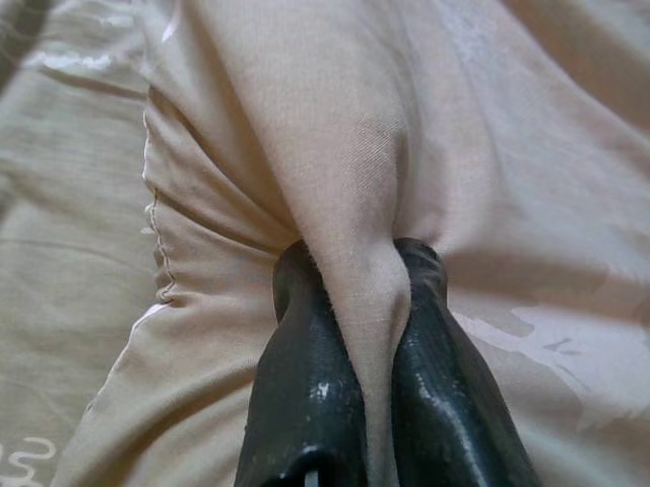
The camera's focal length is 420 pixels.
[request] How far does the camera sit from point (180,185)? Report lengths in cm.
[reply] About 11.7 centimetres.
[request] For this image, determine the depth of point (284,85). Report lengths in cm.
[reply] Looks like 7.5 centimetres.
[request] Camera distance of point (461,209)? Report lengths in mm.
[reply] It's roughly 111 millimetres from the lens.
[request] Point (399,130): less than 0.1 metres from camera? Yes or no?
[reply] Yes
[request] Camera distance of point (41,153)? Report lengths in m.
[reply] The camera is 0.183 metres from point (41,153).
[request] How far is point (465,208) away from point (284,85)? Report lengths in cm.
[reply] Straight line: 6.0 centimetres.
